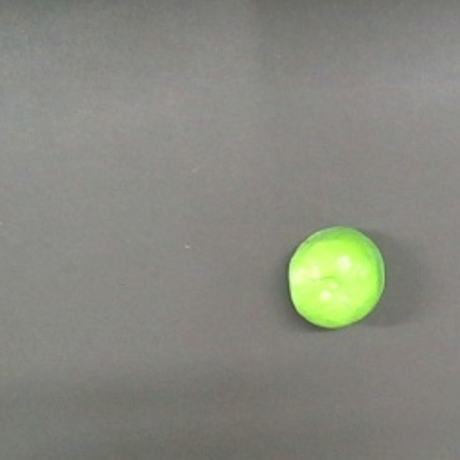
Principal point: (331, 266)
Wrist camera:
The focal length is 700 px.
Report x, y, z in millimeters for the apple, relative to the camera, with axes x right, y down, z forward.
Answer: [4, 8, 512]
